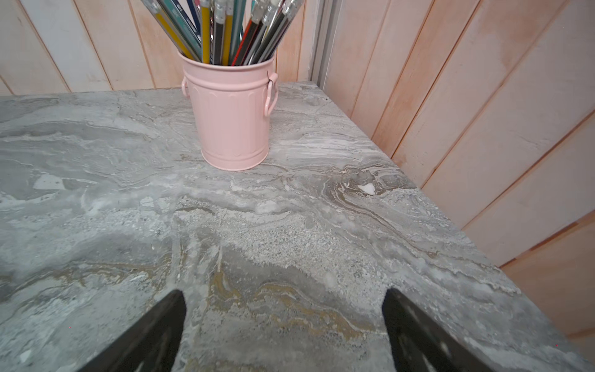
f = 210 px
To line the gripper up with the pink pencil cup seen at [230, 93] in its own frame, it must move 7.1 centimeters up.
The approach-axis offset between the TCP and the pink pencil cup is 14.3 centimeters.
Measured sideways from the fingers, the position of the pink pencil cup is 5.3 centimeters left.
